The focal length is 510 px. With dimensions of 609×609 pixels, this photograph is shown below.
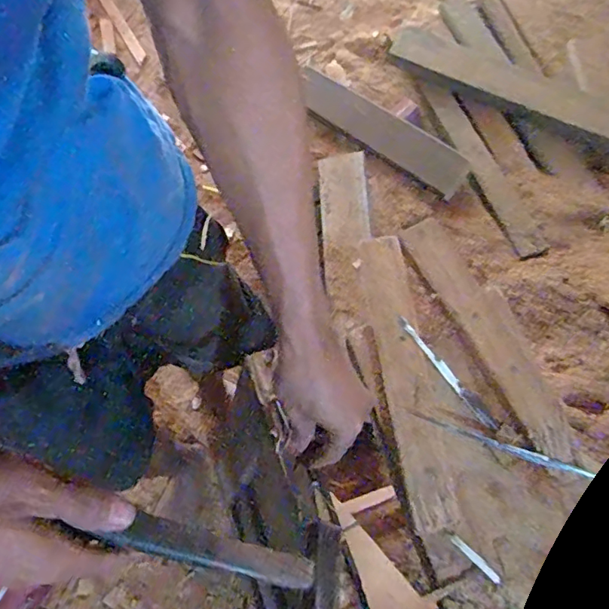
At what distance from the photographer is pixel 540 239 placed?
1248mm

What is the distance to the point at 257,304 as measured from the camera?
51.7cm

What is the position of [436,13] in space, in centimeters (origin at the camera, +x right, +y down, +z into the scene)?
(41.9, -92.6, 163.6)

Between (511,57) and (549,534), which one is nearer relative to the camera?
(549,534)

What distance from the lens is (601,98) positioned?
136.9cm

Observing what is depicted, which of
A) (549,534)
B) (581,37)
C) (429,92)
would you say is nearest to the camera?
(549,534)

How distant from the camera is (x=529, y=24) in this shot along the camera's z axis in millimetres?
1608

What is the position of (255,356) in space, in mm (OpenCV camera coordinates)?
(-49, 53, 515)

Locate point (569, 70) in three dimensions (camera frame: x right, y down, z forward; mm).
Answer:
(777, -686, 1505)

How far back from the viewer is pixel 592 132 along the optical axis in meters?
1.339

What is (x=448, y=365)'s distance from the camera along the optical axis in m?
0.437

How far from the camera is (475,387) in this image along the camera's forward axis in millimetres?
429

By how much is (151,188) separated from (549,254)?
1079 millimetres

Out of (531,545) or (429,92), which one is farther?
(429,92)

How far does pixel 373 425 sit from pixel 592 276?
0.927 metres

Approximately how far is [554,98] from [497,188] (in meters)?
0.307

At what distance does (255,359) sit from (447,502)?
0.731ft

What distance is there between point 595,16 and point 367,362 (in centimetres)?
177.3

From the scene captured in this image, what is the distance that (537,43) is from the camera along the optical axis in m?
1.585

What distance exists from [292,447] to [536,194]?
112.9cm

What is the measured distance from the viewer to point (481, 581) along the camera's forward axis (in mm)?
392

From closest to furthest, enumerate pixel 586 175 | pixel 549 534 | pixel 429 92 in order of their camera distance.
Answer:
pixel 549 534
pixel 586 175
pixel 429 92

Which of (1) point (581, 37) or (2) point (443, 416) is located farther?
(1) point (581, 37)
